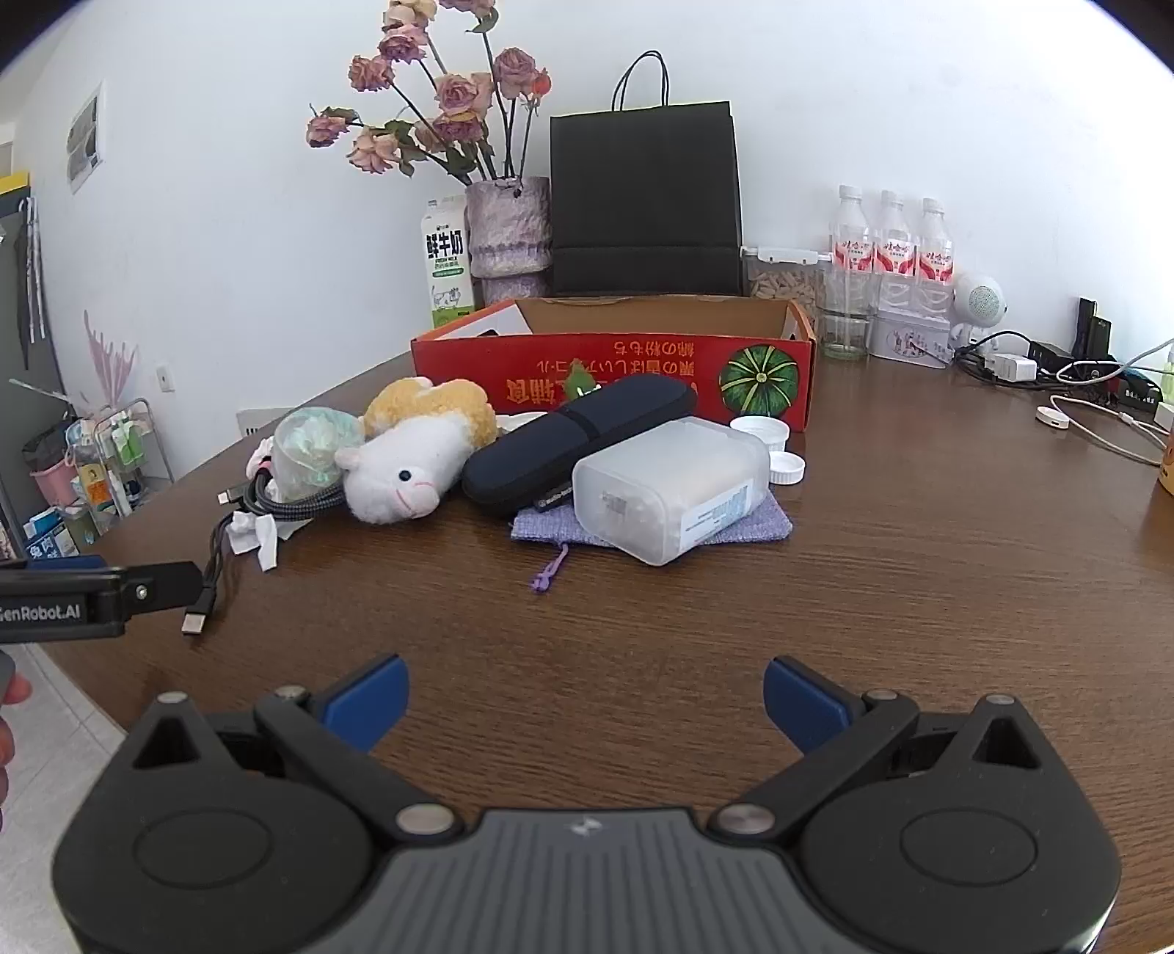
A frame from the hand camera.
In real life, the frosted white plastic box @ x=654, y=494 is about 10cm long.
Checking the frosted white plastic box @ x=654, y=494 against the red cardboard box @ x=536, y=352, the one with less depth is the frosted white plastic box.
